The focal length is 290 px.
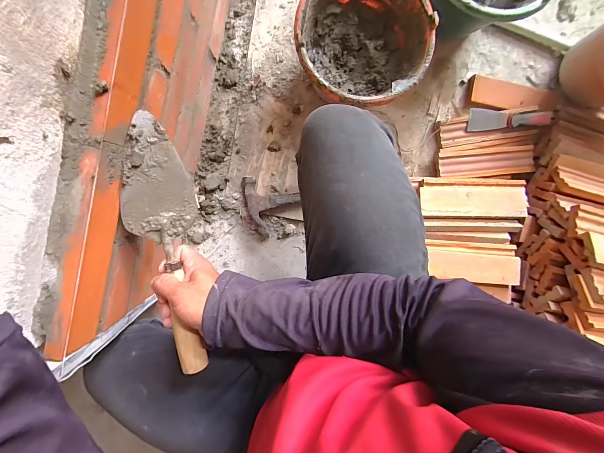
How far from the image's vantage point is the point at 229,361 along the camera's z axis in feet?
1.398

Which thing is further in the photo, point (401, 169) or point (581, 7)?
point (581, 7)

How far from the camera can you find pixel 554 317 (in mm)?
530

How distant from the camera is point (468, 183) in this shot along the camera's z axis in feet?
2.031

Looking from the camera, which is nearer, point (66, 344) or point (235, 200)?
point (66, 344)

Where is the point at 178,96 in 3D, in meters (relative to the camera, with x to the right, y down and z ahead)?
(-0.198, -0.209, 0.463)

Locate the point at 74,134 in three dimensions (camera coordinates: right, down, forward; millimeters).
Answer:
(-230, -93, 291)

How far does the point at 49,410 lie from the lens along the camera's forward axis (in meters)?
0.200

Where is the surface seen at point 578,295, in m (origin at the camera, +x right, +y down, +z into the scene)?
(0.481, 0.119, 0.501)

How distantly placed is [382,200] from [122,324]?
412 millimetres

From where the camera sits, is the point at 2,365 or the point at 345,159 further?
the point at 345,159

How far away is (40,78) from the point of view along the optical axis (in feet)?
0.814

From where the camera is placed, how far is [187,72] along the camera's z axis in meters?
0.478

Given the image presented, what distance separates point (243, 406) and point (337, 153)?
373 millimetres

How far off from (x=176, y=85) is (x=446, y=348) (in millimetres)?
495

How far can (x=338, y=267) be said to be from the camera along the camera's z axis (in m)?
0.382

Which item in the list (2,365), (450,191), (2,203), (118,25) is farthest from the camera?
(450,191)

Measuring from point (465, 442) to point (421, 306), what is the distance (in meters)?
0.149

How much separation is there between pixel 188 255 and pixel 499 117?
28.12 inches

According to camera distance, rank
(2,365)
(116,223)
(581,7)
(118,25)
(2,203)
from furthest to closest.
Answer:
1. (581,7)
2. (116,223)
3. (118,25)
4. (2,203)
5. (2,365)

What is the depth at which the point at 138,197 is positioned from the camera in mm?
357

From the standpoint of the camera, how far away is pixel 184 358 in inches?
13.65

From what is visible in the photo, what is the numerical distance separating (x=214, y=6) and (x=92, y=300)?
55.4 centimetres
